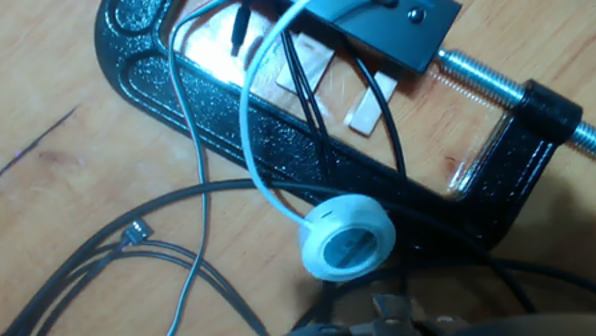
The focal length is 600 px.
what is distance of the spot at (366, 263) to the camera
Use centimetres. Roughly is fine. Reply in plain English.
Answer: From where the picture was taken, the spot at (366, 263) is about 38 centimetres away.
From where this photo was taken, how far away is the spot at (46, 242), in centimetres? Roughly is fine. Reply in plain English.
Answer: Looking through the camera, the spot at (46, 242) is about 40 centimetres away.
what is distance of the spot at (3, 272) to the camera
Use centimetres. Roughly is fine. Reply in plain English.
Answer: The distance from the camera to the spot at (3, 272) is 40 centimetres.
